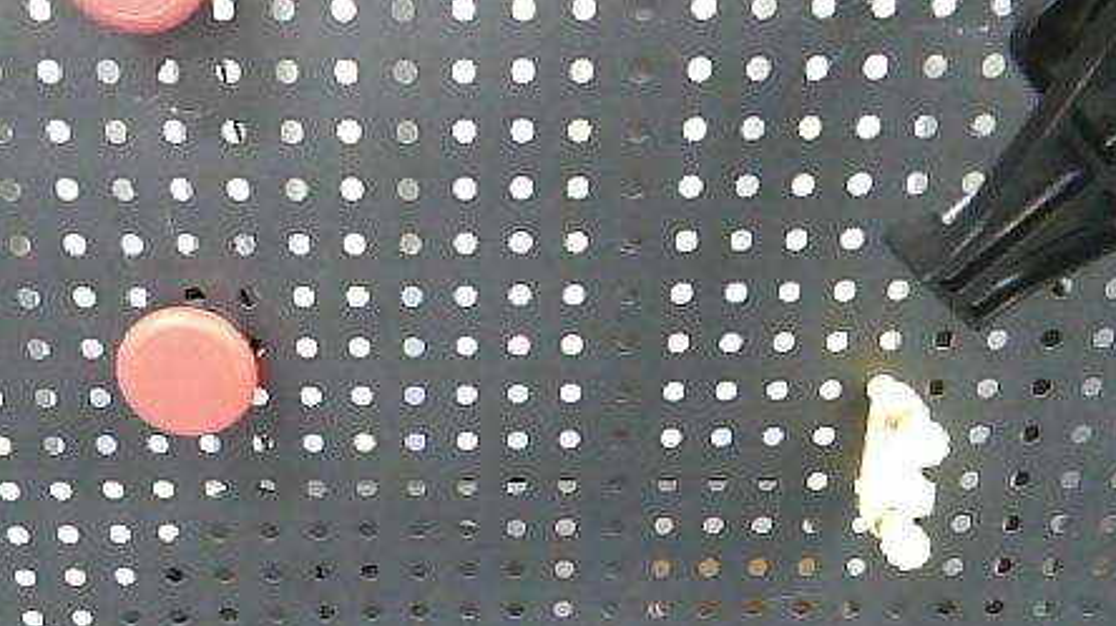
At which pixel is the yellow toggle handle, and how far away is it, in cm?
(908, 438), 34.4 cm
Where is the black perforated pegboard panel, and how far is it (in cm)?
(385, 501), 39.2 cm
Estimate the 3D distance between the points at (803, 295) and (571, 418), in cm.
7.7
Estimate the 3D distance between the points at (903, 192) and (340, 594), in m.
0.212
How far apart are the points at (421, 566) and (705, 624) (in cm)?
9.7
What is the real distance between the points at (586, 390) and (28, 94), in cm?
17.7
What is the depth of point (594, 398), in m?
0.376
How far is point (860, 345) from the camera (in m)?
0.371
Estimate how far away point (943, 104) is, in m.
0.340
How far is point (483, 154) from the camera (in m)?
0.343
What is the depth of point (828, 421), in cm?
38.0
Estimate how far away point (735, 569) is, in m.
0.404
